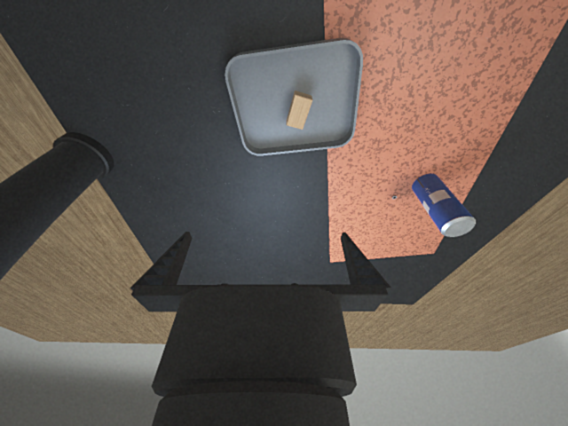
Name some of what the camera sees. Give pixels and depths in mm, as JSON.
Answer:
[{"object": "tray", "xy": [277, 85], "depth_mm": 335}, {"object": "can", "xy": [443, 206], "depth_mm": 388}, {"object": "block", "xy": [299, 109], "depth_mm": 338}]

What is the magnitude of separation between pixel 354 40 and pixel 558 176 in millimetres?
539

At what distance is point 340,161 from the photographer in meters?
0.43

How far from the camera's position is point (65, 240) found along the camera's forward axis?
1.84 meters

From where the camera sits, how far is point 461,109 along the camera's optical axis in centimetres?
36.3

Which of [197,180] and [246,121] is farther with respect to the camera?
[197,180]

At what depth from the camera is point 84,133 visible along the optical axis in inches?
15.56

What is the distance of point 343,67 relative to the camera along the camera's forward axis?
1.043 ft

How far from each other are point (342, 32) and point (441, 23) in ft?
0.43

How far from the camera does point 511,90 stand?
0.34 m

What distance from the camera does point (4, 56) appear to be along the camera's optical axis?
0.93 metres

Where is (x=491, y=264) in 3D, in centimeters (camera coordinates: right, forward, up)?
(201.9, 209.2, -50.6)

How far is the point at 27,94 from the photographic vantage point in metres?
1.03

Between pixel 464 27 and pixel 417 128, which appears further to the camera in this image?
pixel 417 128

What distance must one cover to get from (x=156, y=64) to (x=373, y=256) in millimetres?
689

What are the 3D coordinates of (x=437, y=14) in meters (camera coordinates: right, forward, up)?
(0.199, 0.280, 0.258)

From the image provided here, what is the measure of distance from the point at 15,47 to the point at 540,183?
97.7 cm

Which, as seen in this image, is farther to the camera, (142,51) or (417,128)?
(417,128)
